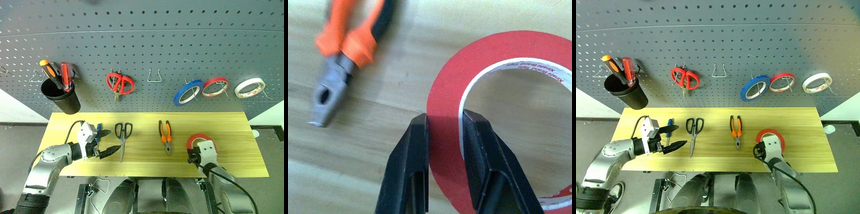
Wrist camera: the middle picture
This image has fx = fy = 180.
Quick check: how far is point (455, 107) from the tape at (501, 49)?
Straight line: 4.1 centimeters.
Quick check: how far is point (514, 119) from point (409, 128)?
Straight line: 8.7 centimeters.
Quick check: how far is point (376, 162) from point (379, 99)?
Straight line: 4.7 centimeters.
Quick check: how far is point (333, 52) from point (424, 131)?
Straight line: 10.1 centimeters.
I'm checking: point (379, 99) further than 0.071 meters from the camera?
Yes
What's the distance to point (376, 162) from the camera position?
12.9 centimeters.
